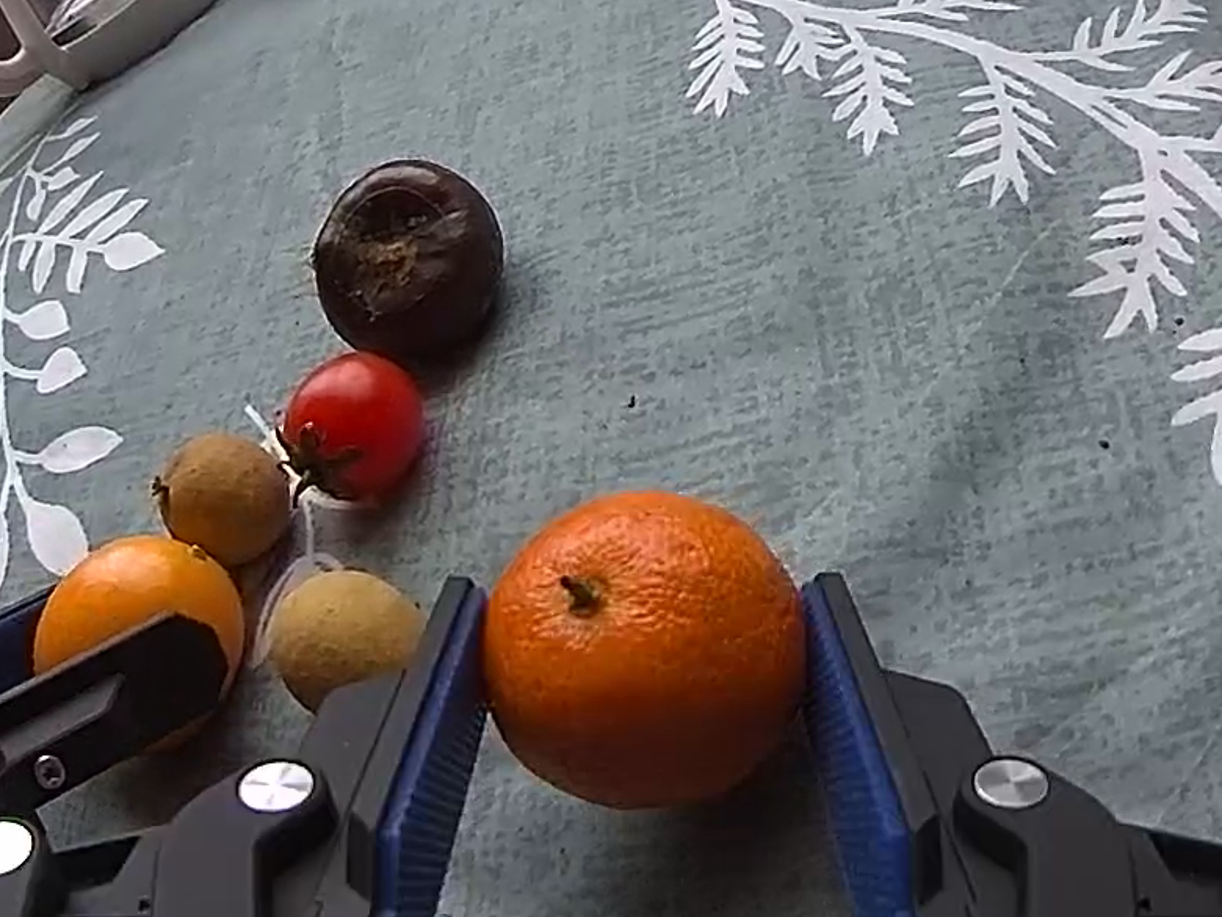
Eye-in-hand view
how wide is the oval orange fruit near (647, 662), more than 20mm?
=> yep
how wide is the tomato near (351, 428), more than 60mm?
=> nope
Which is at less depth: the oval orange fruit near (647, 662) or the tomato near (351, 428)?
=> It looks like the oval orange fruit is nearer.
